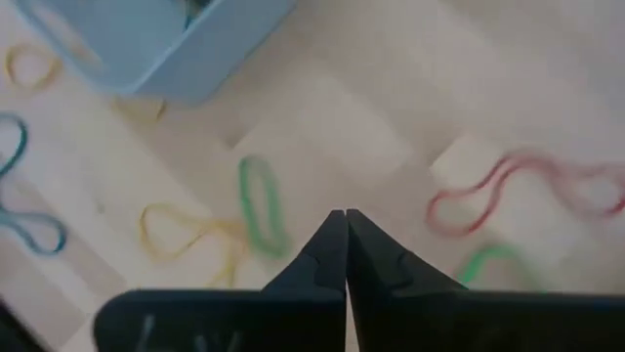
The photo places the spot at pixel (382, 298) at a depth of 6cm.
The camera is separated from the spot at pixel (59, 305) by 26cm.
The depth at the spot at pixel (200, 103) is 24cm.
